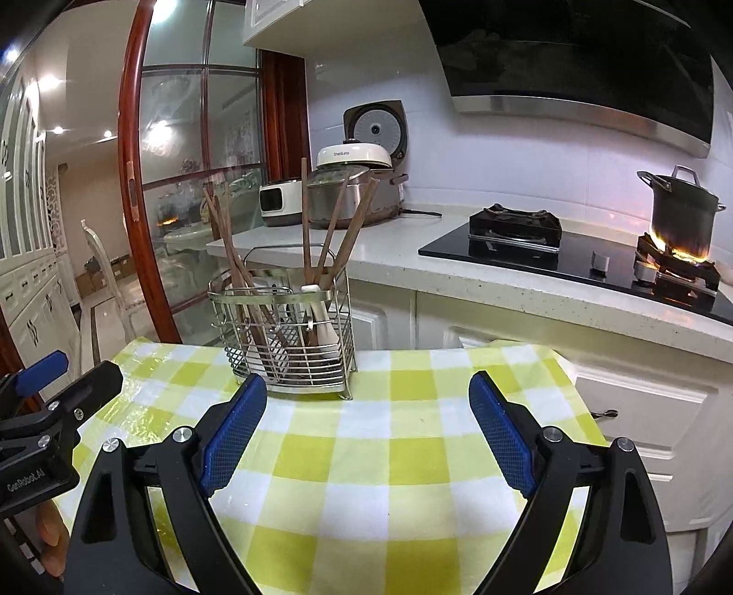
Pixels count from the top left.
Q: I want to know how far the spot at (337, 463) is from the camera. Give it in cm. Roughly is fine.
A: 24 cm
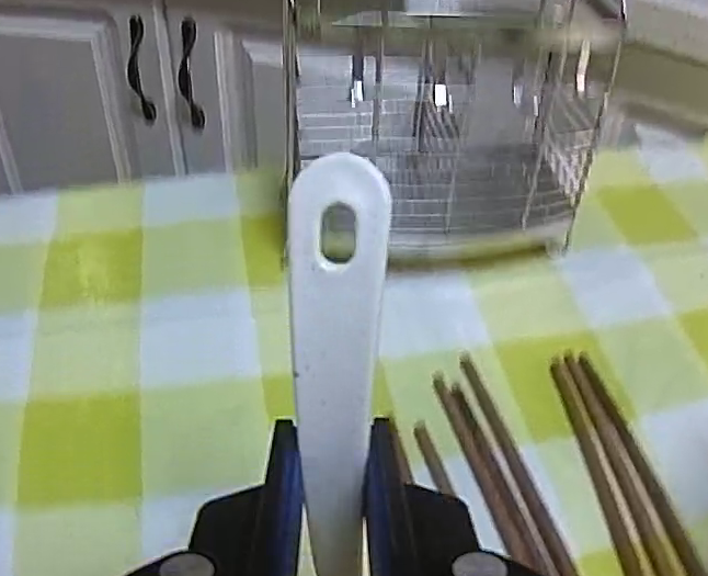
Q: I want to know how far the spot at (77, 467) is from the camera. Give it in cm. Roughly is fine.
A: 27 cm
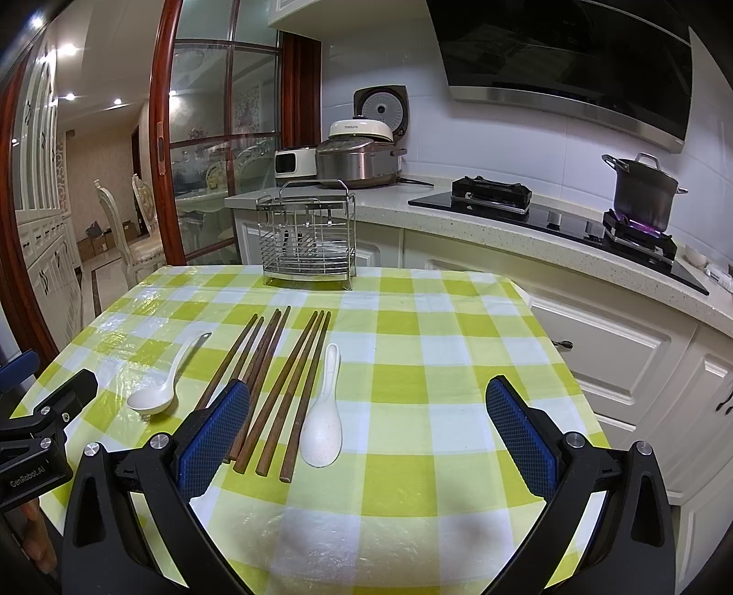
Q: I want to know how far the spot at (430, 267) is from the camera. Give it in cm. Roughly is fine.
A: 63 cm
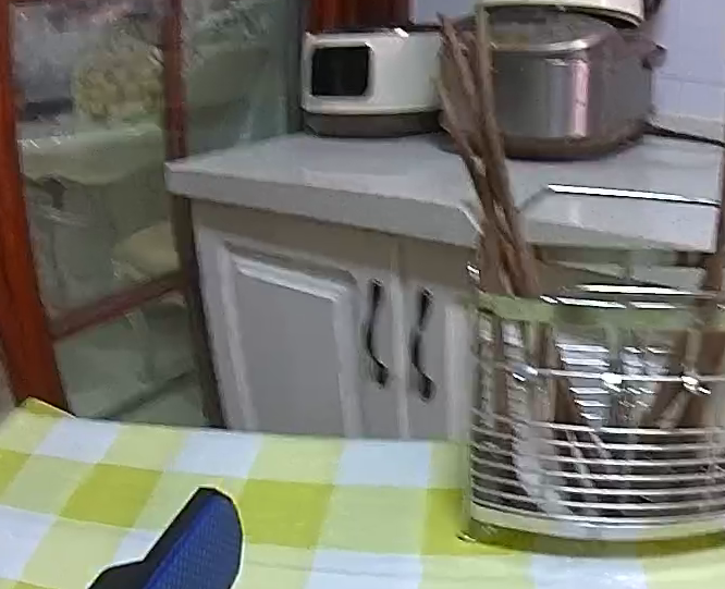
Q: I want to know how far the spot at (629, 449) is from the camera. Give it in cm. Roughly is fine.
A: 29 cm
